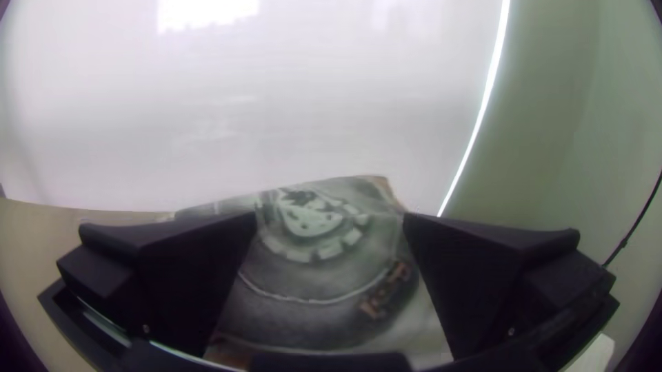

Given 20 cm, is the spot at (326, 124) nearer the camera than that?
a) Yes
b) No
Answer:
b
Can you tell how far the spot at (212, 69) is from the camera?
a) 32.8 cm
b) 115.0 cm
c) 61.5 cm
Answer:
a
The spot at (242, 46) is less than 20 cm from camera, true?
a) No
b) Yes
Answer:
a
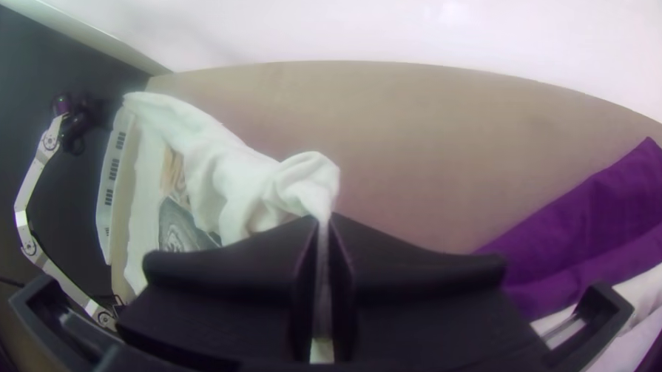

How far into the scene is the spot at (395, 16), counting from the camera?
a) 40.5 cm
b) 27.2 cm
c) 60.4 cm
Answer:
b
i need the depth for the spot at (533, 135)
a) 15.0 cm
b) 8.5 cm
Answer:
a
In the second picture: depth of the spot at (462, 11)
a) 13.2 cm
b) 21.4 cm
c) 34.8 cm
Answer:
b
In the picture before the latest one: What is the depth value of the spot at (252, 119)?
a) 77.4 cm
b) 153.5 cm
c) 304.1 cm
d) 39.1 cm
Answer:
d
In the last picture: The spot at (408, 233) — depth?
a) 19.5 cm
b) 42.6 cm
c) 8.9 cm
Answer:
a
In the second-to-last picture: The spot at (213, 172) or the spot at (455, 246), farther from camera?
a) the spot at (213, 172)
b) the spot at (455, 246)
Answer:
a
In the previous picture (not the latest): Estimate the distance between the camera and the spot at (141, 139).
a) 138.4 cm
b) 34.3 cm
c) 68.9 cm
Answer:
b
